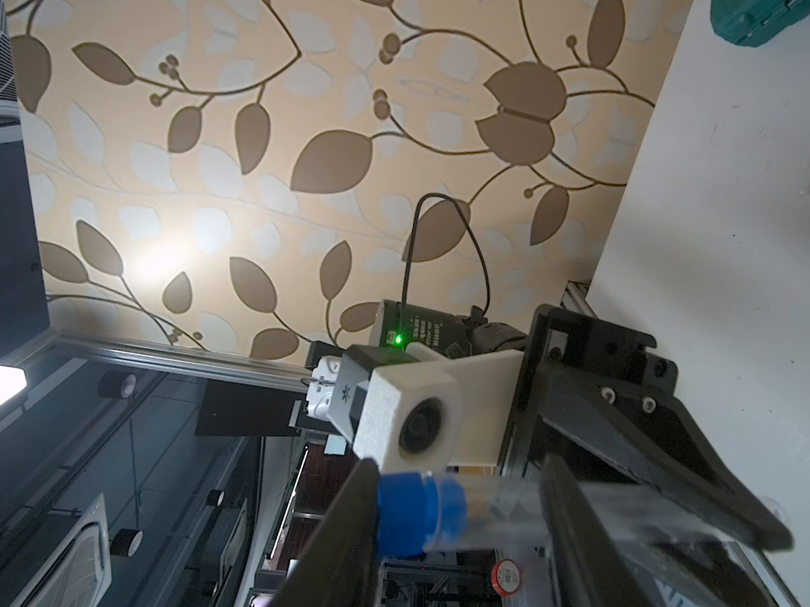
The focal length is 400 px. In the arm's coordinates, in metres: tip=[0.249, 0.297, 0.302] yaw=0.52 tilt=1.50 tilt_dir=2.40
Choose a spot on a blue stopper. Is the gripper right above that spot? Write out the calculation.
Blue stopper: at (416, 513)
Going straight down, the gripper lands at: (456, 482)
Offset right in the image ≈ 0.003 m
Offset up in the image ≈ -0.007 m
Image right, in the arm's axes = (cos(yaw), sin(yaw)) = (cos(0.52), sin(0.52)) = (0.868, 0.497)
Image up, in the arm's axes = (-sin(yaw), cos(yaw)) = (-0.497, 0.868)
Move = offset right * image right + offset up * image up = 0.003 * (0.868, 0.497) + (-0.007) * (-0.497, 0.868) = (0.006, -0.005) m
New position = tip + move = (0.249, 0.297) + (0.006, -0.005) = (0.255, 0.292) m
Length of the move = sqrt(0.006^2 + (-0.005)^2) = 0.008 m
Lined up (within 0.02 m)? 0.008 < 0.02, so yes
